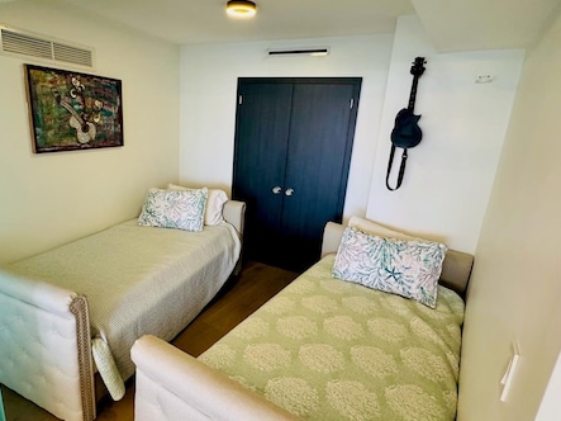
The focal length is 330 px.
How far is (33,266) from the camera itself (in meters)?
1.89

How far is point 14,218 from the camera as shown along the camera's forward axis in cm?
194

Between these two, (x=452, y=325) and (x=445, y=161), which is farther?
(x=445, y=161)

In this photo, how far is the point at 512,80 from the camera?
6.65ft

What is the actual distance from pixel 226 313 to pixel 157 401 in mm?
1436

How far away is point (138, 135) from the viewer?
9.26 feet

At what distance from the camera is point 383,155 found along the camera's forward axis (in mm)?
2444

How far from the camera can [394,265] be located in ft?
6.71

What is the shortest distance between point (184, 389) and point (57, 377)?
2.90 feet

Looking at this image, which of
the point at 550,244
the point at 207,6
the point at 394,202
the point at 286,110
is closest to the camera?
the point at 550,244

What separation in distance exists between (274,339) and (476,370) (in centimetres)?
76

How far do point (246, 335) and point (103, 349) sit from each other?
69 centimetres

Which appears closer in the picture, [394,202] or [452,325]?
[452,325]

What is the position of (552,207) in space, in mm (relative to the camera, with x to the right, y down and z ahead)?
(597, -8, 816)

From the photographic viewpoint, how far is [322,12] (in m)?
2.10

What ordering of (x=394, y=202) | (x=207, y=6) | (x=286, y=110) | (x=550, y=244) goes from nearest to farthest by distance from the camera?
(x=550, y=244)
(x=207, y=6)
(x=394, y=202)
(x=286, y=110)

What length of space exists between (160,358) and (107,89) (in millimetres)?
2178

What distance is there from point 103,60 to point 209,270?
1811 millimetres

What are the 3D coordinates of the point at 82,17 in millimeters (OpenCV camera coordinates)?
(-1402, -1369, 2140)

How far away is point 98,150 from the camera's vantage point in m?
2.44

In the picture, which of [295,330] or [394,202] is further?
[394,202]

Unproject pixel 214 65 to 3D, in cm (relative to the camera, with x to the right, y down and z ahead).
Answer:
(-65, -141, 310)

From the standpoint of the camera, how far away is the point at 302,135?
2.99 m
